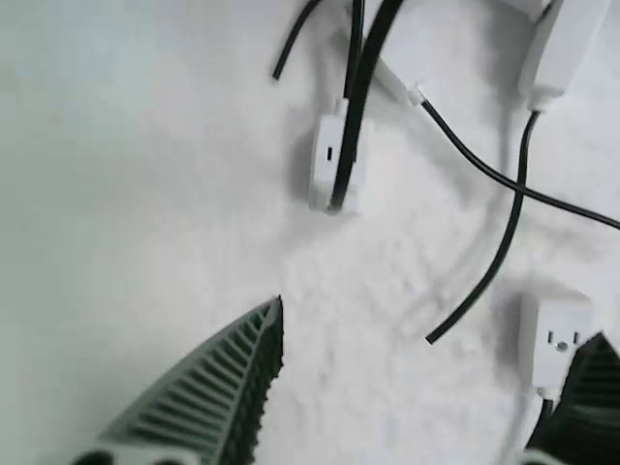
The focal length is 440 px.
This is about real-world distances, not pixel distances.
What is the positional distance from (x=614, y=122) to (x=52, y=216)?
1.023 ft

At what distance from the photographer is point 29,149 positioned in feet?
0.850

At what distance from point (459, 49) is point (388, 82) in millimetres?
39

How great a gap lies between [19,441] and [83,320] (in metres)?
0.104

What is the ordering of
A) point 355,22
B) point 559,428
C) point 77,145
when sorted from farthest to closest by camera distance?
point 77,145 → point 355,22 → point 559,428

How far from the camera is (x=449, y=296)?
0.780ft

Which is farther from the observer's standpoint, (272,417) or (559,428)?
(272,417)

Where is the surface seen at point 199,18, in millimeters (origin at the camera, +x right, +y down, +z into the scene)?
(-59, -115, 234)

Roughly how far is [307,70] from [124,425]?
0.642 feet

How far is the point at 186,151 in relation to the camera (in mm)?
246

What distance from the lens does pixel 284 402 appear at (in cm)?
25.9

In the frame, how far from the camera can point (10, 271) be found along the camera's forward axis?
0.895ft

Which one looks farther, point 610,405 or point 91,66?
point 91,66

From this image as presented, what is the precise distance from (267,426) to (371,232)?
132 millimetres

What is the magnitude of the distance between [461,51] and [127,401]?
0.278 m

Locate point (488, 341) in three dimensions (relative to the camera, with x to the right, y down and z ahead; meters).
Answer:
(0.097, 0.058, 0.239)

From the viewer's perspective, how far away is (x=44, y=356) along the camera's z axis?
27.9cm

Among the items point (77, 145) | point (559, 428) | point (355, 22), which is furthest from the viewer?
point (77, 145)

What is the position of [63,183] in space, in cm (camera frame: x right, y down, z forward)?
(-14.6, -3.0, 25.9)

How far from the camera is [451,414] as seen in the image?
0.811ft

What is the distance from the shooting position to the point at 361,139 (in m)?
0.220

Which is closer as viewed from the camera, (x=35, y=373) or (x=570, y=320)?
(x=570, y=320)

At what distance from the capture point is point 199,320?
258mm
